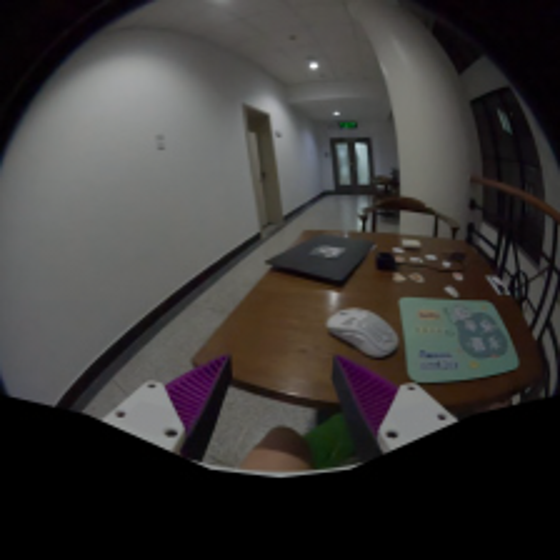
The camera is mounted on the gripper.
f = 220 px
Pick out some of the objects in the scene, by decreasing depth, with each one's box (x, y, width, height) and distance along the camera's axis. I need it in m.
1. glass double door: [330, 138, 42, 54]; 6.087 m
2. wooden chair: [358, 198, 102, 42]; 1.321 m
3. black laptop: [268, 235, 104, 50]; 0.610 m
4. white computer mouse: [328, 308, 72, 50]; 0.303 m

